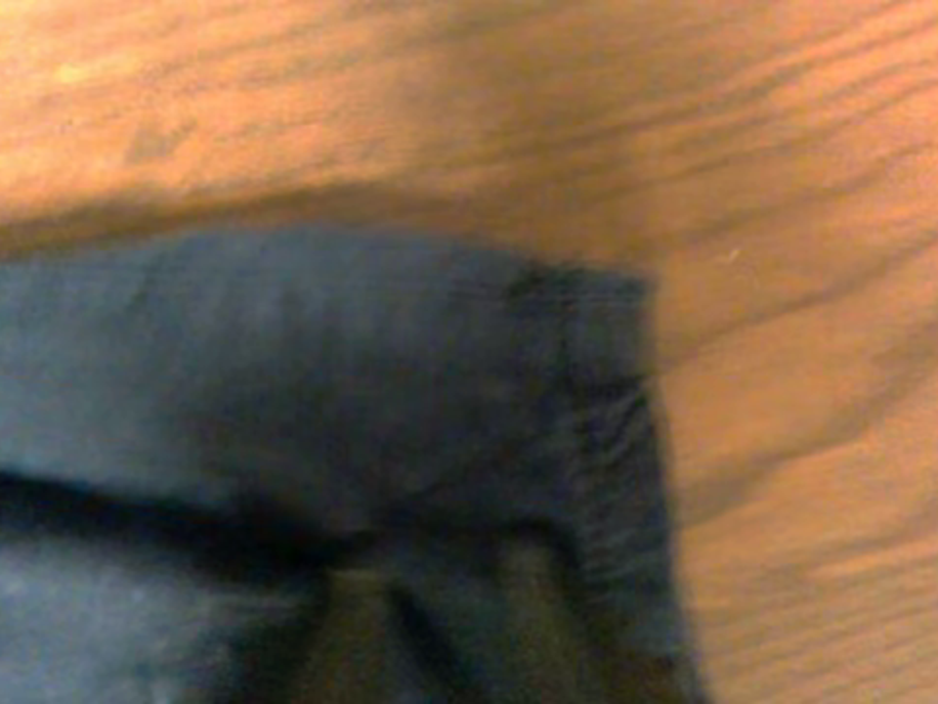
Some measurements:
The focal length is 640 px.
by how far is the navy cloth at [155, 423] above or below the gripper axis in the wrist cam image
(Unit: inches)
up: 0.6 inches
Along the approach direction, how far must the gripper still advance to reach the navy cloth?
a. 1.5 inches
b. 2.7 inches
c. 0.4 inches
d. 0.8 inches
d
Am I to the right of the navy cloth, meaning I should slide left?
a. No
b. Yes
b
